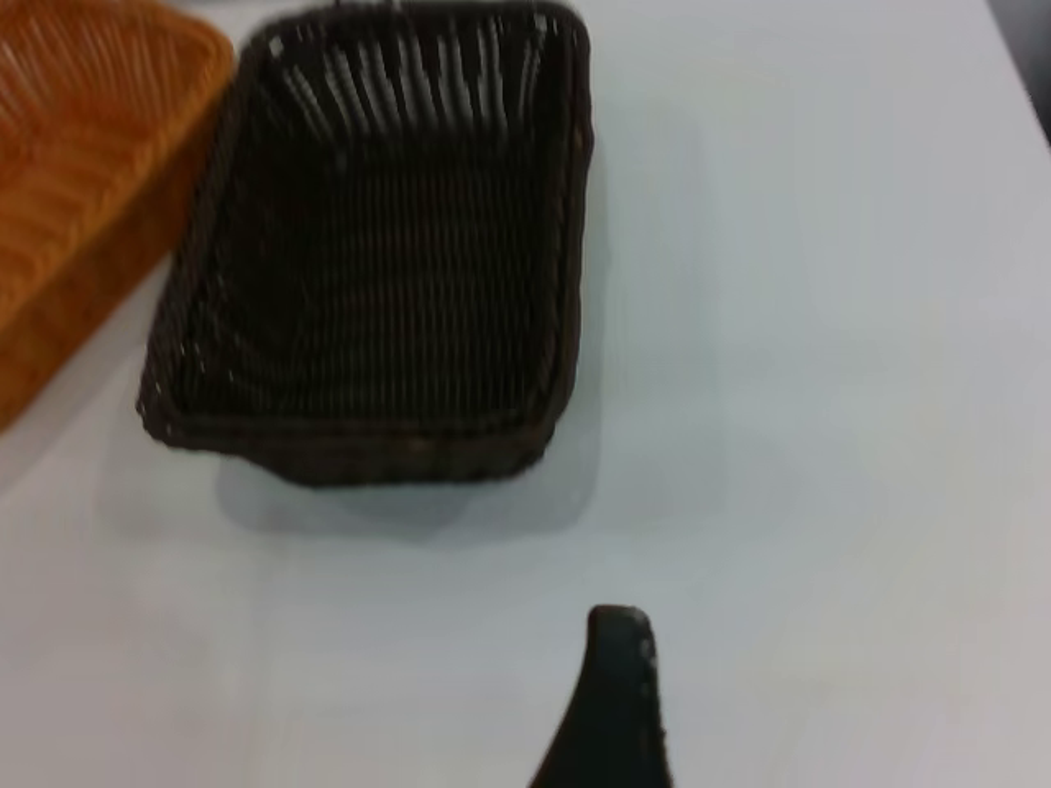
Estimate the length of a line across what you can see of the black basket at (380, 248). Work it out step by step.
Actual size ≈ 20.7 cm
Opposite edges: (187, 226), (582, 254)
Size in pixels = √((582 − 187)² + (254 − 226)²) = 396 px
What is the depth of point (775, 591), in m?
0.478
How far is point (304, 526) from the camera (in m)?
0.525
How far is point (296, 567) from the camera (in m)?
0.514
